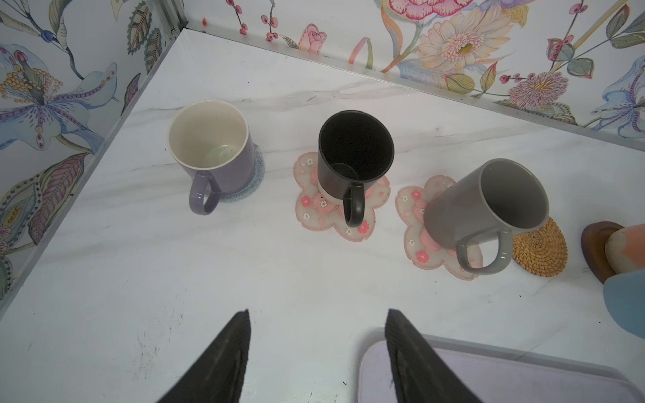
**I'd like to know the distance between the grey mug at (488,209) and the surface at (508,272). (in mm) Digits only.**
170

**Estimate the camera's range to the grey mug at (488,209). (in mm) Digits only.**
234

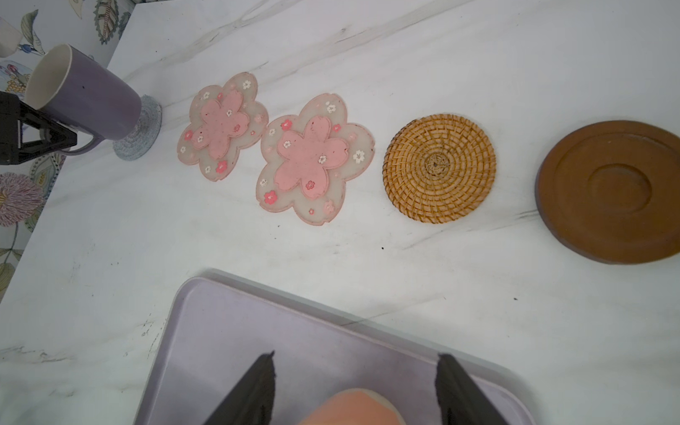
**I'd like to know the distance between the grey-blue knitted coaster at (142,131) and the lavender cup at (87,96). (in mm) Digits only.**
97

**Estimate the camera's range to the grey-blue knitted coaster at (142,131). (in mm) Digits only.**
470

